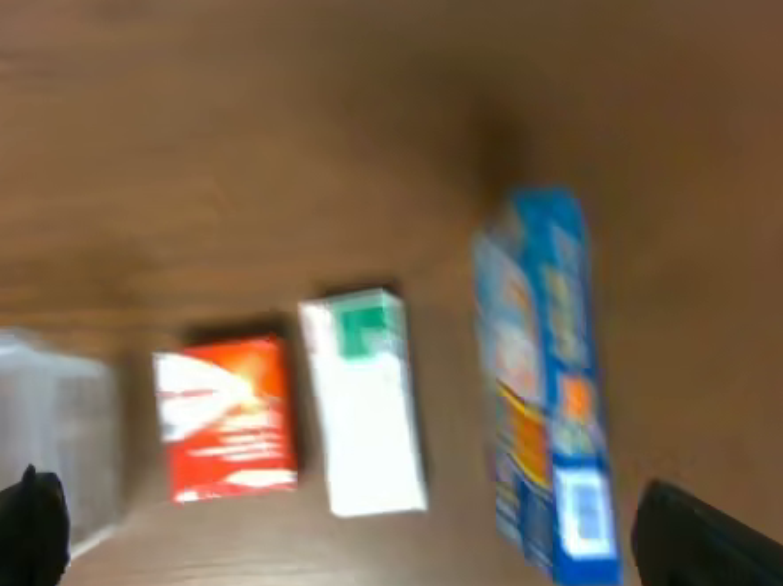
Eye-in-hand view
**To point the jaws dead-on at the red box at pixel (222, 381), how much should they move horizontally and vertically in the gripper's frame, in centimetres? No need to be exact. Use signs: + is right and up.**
(-7, -10)

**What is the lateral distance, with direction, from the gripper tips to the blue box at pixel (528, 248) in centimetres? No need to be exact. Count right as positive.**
8

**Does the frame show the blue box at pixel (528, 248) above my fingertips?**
yes

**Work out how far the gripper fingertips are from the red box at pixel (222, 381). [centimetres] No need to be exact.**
24

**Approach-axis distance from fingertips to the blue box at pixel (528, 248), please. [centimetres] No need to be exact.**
17

